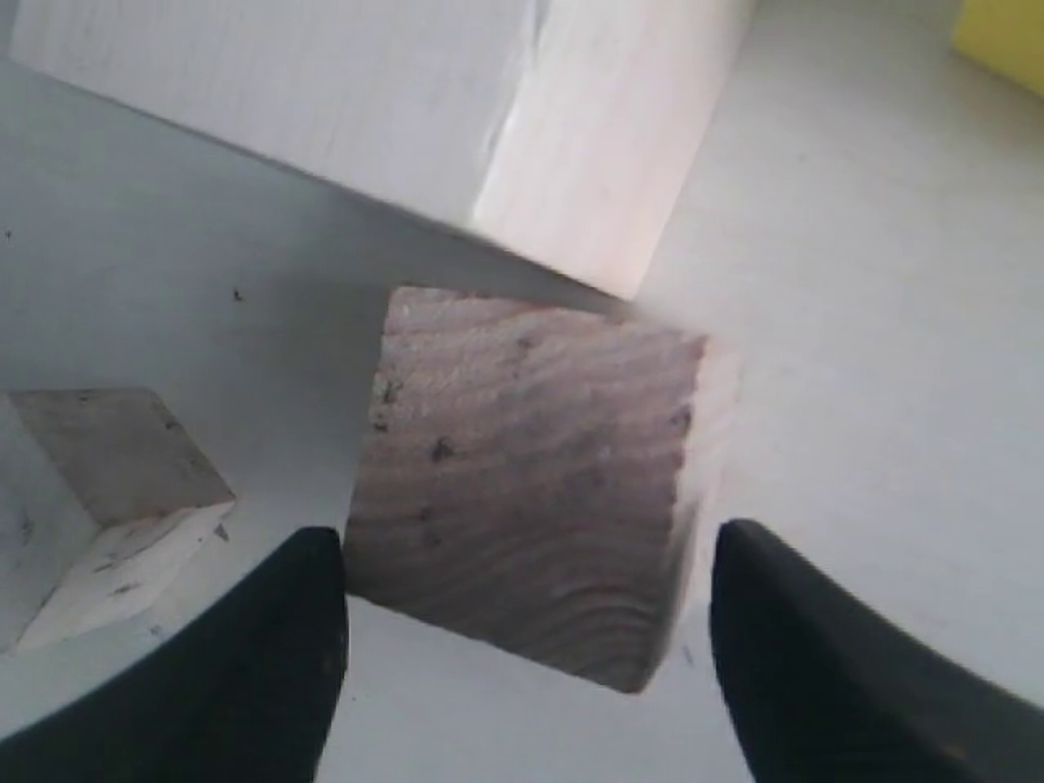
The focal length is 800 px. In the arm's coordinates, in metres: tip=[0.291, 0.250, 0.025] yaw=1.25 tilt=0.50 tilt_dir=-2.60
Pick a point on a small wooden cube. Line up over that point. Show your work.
Small wooden cube: pixel (106, 498)
Where the gripper would land: (529, 584)
Offset right in the picture ≈ -0.095 m
Offset up in the picture ≈ 0.002 m
Picture right, in the arm's axes = (cos(yaw), sin(yaw)) = (cos(1.25), sin(1.25)) = (0.315, 0.949)
Picture up, in the arm's axes = (-sin(yaw), cos(yaw)) = (-0.949, 0.315)
Move = offset right * picture right + offset up * picture up = -0.095 * (0.315, 0.949) + 0.002 * (-0.949, 0.315) = (-0.032, -0.090) m
New position = tip + move = (0.291, 0.250) + (-0.032, -0.090) = (0.259, 0.160) m
Length of the move = sqrt((-0.032)^2 + (-0.090)^2) = 0.096 m
Lined up before the move (within 0.02 m)? 0.096 >= 0.02, so no
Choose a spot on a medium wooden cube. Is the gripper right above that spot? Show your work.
Medium wooden cube: pixel (530, 491)
Where the gripper would land: (529, 584)
Offset right in the picture ≈ 0.003 m
Offset up in the picture ≈ 0.015 m
Picture right, in the arm's axes = (cos(yaw), sin(yaw)) = (cos(1.25), sin(1.25)) = (0.315, 0.949)
Picture up, in the arm's axes = (-sin(yaw), cos(yaw)) = (-0.949, 0.315)
Move = offset right * picture right + offset up * picture up = 0.003 * (0.315, 0.949) + 0.015 * (-0.949, 0.315) = (-0.013, 0.008) m
New position = tip + move = (0.291, 0.250) + (-0.013, 0.008) = (0.278, 0.258) m
Length of the move = sqrt((-0.013)^2 + 0.008^2) = 0.015 m
Lined up (within 0.02 m)? 0.015 < 0.02, so yes
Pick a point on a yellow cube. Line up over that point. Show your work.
Yellow cube: pixel (1004, 39)
Where the gripper would land: (529, 584)
Offset right in the picture ≈ 0.063 m
Offset up in the picture ≈ 0.083 m
Picture right, in the arm's axes = (cos(yaw), sin(yaw)) = (cos(1.25), sin(1.25)) = (0.315, 0.949)
Picture up, in the arm's axes = (-sin(yaw), cos(yaw)) = (-0.949, 0.315)
Move = offset right * picture right + offset up * picture up = 0.063 * (0.315, 0.949) + 0.083 * (-0.949, 0.315) = (-0.059, 0.086) m
New position = tip + move = (0.291, 0.250) + (-0.059, 0.086) = (0.232, 0.336) m
Length of the move = sqrt((-0.059)^2 + 0.086^2) = 0.104 m
Lined up before the move (within 0.02 m)? 0.104 >= 0.02, so no
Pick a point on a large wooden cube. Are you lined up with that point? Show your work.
Large wooden cube: pixel (410, 115)
Where the gripper would land: (529, 584)
Offset right in the picture ≈ -0.003 m
Offset up in the picture ≈ 0.061 m
Picture right, in the arm's axes = (cos(yaw), sin(yaw)) = (cos(1.25), sin(1.25)) = (0.315, 0.949)
Picture up, in the arm's axes = (-sin(yaw), cos(yaw)) = (-0.949, 0.315)
Move = offset right * picture right + offset up * picture up = -0.003 * (0.315, 0.949) + 0.061 * (-0.949, 0.315) = (-0.059, 0.016) m
New position = tip + move = (0.291, 0.250) + (-0.059, 0.016) = (0.232, 0.266) m
Length of the move = sqrt((-0.059)^2 + 0.016^2) = 0.061 m
Lined up (within 0.02 m)? 0.061 >= 0.02, so no
